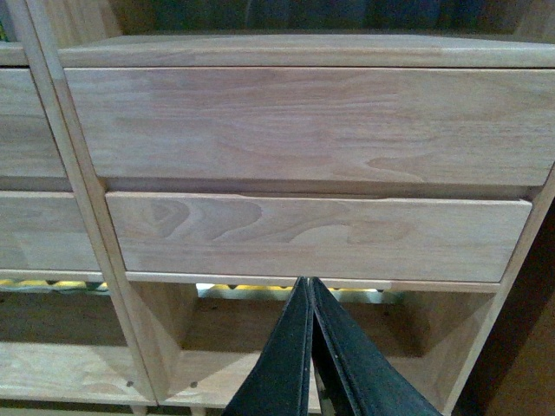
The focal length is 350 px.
(1) please estimate depth for the surface at column 268, row 159
(in cm) Just the number.
Solution: 40.6
(2) What distance separates the surface at column 385, row 276 from the camera? (in cm) Just the number.
Solution: 49.4
(3) the surface at column 258, row 198 or the surface at column 277, row 106 nearer to camera
Solution: surface at column 277, row 106
(4) Is the surface at column 253, row 235 further back in the scene than the surface at column 197, row 99? (yes/no)
Solution: Yes.
